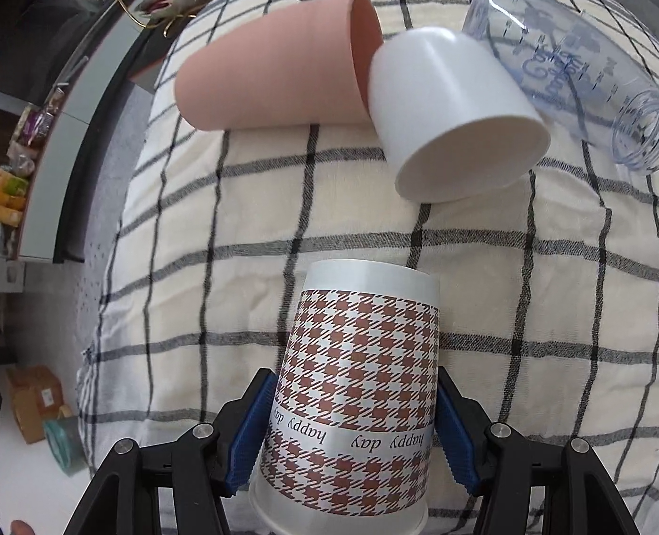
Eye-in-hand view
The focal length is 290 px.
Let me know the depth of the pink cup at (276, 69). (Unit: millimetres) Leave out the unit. 103
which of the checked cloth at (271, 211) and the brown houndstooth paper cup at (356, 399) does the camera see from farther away checked cloth
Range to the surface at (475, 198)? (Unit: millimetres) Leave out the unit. 126
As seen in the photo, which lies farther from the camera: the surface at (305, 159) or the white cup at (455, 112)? surface at (305, 159)
